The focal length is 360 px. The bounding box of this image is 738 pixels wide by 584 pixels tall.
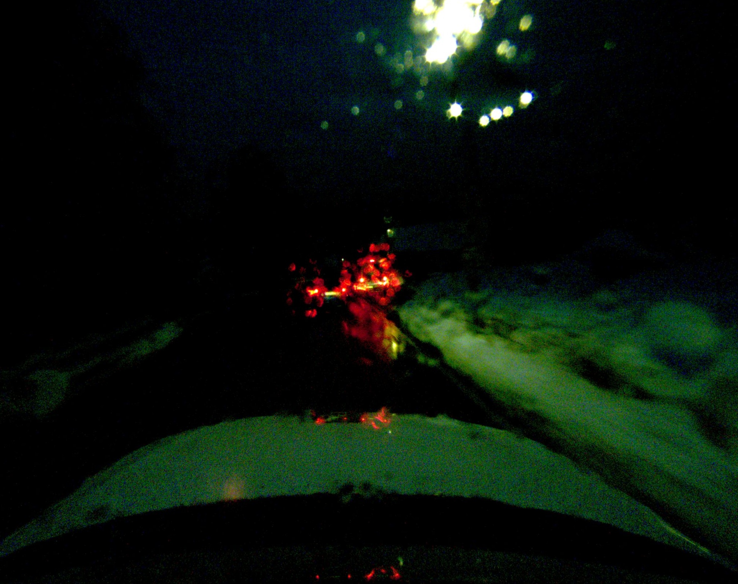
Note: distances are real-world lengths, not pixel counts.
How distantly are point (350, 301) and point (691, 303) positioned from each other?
36.3 feet

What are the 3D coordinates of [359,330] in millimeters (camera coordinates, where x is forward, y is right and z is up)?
(10322, -282, -1075)

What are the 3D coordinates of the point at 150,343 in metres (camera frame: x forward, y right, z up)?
(9.45, -6.02, -1.40)

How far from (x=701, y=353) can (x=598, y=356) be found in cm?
132

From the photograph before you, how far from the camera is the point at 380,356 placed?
7096 millimetres

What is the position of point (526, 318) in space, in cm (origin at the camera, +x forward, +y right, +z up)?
(889, 366, -59)

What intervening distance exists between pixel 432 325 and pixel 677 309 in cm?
531

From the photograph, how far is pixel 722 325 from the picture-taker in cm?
693

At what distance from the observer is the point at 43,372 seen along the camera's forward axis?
6.39m

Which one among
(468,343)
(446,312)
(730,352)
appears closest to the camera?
(730,352)

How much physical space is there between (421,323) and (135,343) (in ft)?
25.8

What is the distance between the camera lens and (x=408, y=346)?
24.9ft

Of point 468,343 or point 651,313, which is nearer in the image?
point 468,343

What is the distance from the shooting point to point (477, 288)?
57.1 ft

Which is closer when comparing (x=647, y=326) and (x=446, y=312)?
(x=647, y=326)

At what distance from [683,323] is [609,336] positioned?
2.19 m

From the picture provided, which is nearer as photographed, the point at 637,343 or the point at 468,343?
the point at 637,343

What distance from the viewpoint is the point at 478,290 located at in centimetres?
1641

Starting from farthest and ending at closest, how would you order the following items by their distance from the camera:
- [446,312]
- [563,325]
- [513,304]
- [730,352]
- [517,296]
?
[517,296]
[513,304]
[446,312]
[563,325]
[730,352]

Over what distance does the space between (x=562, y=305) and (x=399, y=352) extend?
5.73 metres

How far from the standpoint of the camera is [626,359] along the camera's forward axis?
5.12 m

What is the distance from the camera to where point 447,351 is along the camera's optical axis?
22.9 ft

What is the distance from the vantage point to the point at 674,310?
28.4ft
